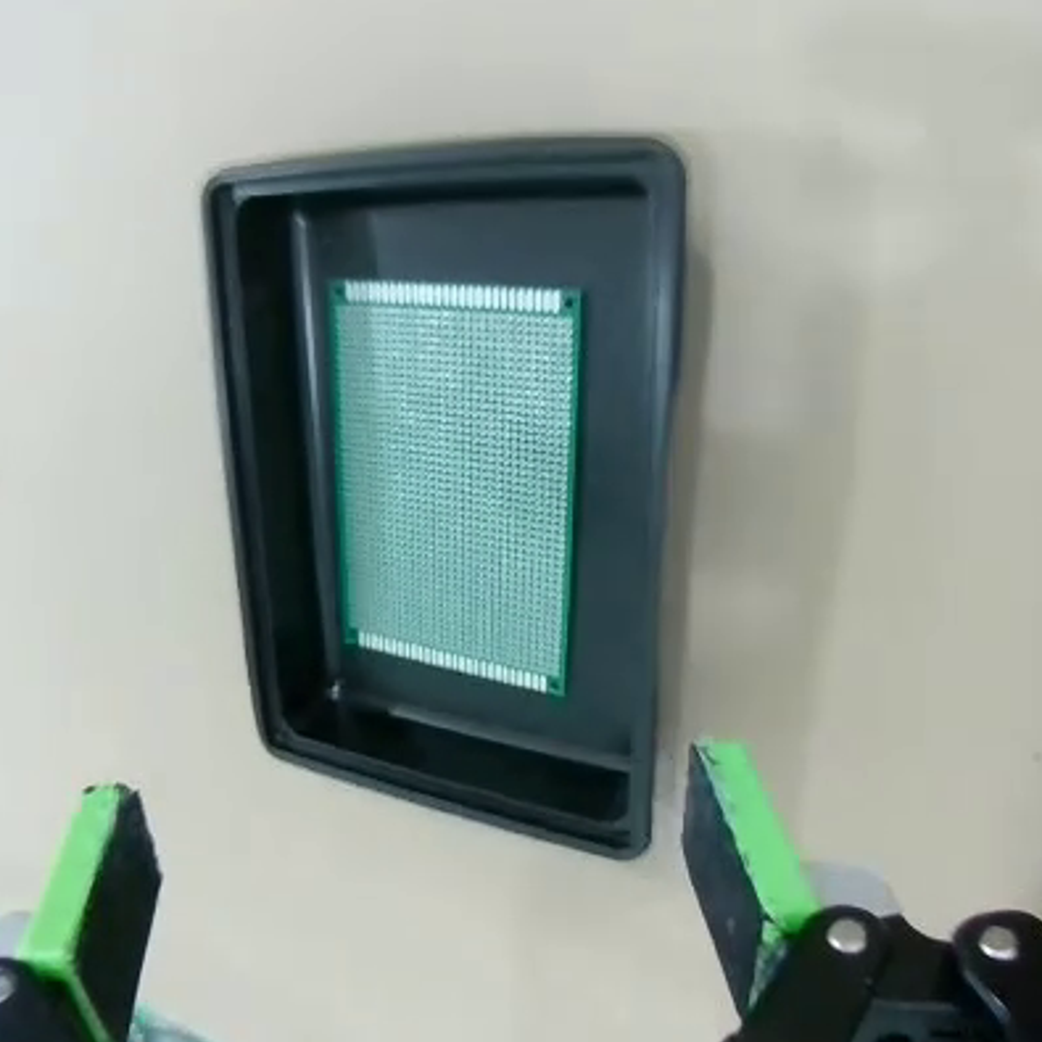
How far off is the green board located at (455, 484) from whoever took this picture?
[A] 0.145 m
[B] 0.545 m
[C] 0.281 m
C
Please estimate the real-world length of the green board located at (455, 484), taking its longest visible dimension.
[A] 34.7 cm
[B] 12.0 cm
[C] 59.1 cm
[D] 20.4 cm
B
